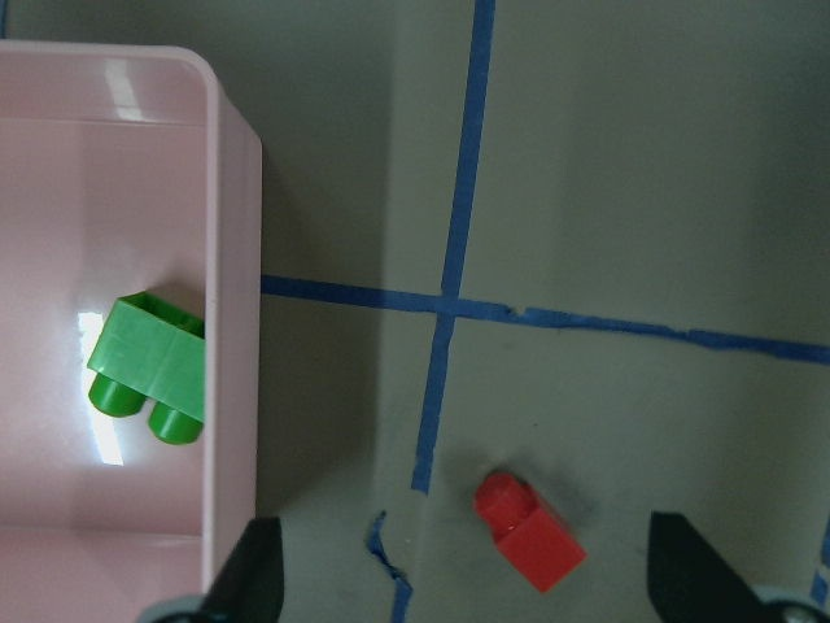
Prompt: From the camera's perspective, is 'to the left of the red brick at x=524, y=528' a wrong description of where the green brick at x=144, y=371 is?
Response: No

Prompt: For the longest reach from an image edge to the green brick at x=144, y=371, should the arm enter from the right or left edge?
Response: Right

